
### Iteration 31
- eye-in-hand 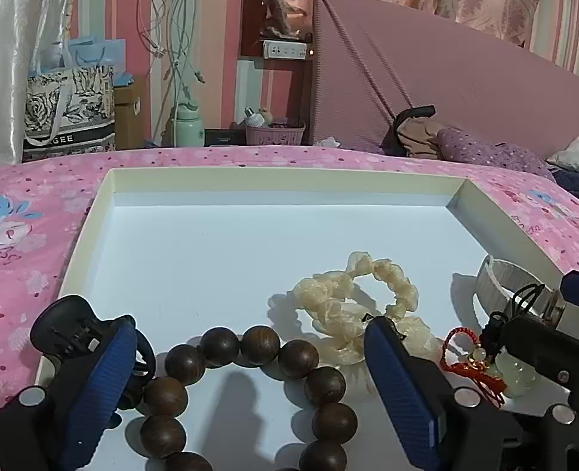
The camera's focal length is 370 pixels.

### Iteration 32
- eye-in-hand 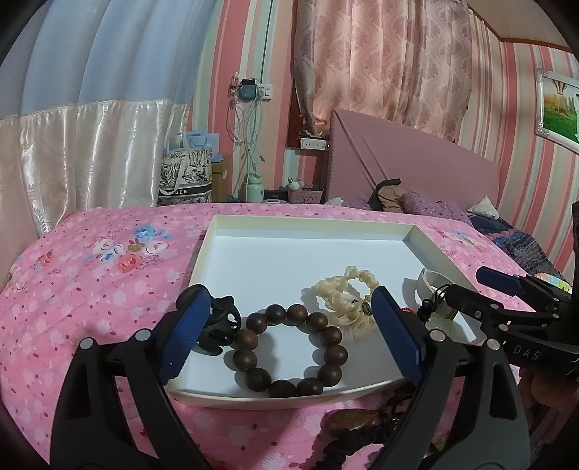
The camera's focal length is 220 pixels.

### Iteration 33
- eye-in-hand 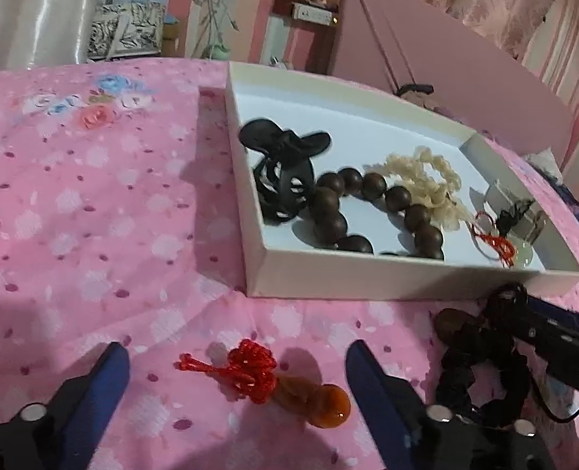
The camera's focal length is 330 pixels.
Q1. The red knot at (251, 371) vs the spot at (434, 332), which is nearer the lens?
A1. the red knot at (251, 371)

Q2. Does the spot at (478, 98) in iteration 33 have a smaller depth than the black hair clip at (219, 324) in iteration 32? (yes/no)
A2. no

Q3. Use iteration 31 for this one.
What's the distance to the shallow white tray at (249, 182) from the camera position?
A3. about 11 inches

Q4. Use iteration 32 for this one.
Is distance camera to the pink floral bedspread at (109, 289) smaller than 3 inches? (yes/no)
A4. no

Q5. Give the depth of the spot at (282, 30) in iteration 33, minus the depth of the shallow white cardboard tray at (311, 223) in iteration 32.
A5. 30 inches

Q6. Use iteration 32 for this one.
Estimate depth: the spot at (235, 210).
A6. about 15 inches

